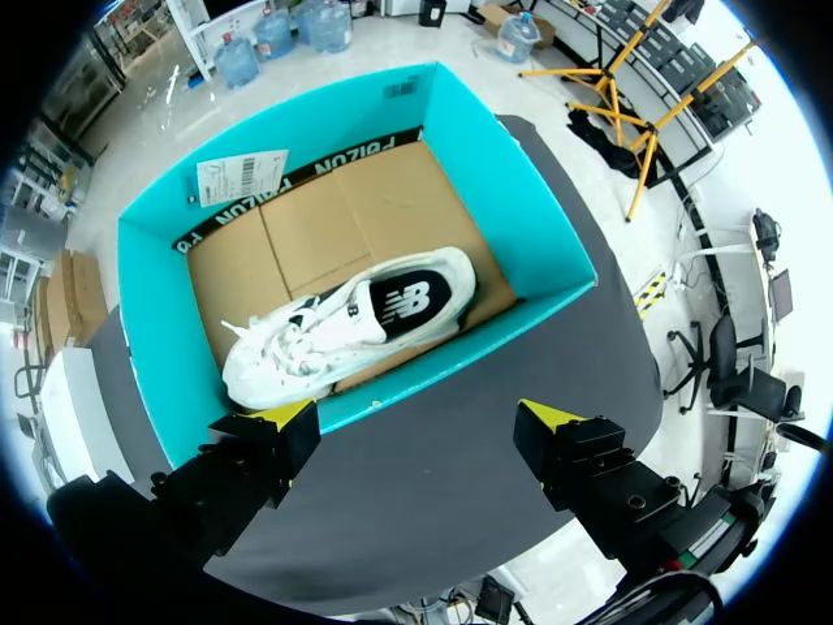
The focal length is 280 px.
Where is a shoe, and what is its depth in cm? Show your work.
Pixel: (290, 357)
Endpoints: (334, 287), (364, 368)
Span in the image = √((364 - 334)² + (368 - 287)²) = 86 px
Physical span ≈ 7.4 cm
Distance = focal length · physical span / span in the image = 280 · 7.4 / 86 = 24.1 cm
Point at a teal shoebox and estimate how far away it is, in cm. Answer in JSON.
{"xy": [418, 103], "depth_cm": 27.3}
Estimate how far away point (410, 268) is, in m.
0.237
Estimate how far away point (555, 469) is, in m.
0.071
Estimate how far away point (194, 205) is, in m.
0.232
